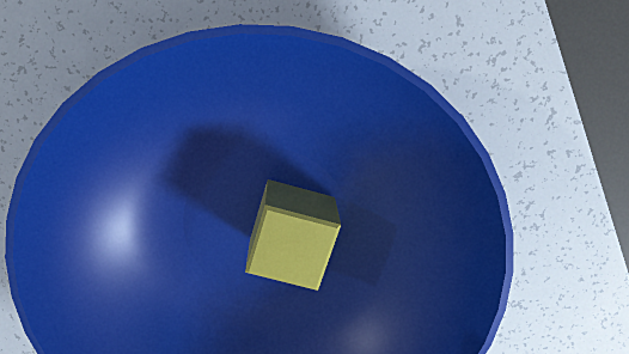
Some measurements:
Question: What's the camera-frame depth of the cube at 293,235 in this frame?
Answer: 21.4 cm

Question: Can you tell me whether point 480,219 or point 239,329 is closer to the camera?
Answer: point 480,219

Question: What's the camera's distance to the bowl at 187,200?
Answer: 24.2 cm

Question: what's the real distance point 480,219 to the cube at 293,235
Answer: 7.6 cm

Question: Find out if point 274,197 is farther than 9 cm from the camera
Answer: yes

